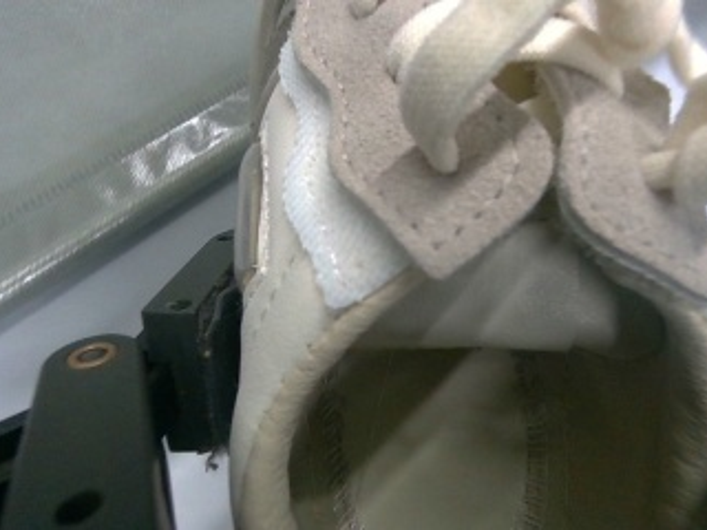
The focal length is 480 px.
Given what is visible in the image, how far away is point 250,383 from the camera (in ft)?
0.21

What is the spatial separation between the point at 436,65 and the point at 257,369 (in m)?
0.04

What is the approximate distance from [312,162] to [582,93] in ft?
0.12

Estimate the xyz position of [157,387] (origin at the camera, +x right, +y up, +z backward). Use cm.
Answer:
(-2.9, -1.8, -7.3)

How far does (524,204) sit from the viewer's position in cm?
5.4

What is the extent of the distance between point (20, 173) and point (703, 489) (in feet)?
0.62

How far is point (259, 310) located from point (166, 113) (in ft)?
0.42

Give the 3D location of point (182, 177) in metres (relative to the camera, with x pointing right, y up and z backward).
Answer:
(-0.055, 0.028, -0.160)

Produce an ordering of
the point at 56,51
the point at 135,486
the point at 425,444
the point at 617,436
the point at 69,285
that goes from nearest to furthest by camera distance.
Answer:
the point at 135,486, the point at 617,436, the point at 425,444, the point at 69,285, the point at 56,51

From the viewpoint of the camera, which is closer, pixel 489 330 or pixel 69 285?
pixel 489 330

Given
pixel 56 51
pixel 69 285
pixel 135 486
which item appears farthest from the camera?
pixel 56 51

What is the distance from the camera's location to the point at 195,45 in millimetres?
178

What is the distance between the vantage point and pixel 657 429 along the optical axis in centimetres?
6.5

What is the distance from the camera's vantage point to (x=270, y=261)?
0.225ft

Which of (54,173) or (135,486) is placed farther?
(54,173)

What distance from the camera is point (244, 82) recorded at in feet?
0.57

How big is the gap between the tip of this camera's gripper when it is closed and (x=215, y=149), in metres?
0.09

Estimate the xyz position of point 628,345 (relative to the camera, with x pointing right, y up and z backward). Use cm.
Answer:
(3.8, -1.1, -6.2)

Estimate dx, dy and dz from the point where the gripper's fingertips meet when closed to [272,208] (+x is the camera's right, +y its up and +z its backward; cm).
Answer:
(-3.1, 1.0, 3.9)

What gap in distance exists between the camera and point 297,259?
0.06 m

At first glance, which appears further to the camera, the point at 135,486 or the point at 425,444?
the point at 425,444

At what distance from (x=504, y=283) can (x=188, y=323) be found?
1.84 inches

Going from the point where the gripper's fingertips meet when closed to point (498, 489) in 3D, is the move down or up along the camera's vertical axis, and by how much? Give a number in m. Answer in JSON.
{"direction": "down", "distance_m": 0.042}

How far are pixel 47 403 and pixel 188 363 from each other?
0.059 feet

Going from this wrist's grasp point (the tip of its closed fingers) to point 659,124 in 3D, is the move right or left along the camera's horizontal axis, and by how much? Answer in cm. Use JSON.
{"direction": "right", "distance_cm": 2.1}

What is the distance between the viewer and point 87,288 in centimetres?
15.2

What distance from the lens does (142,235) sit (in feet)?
0.52
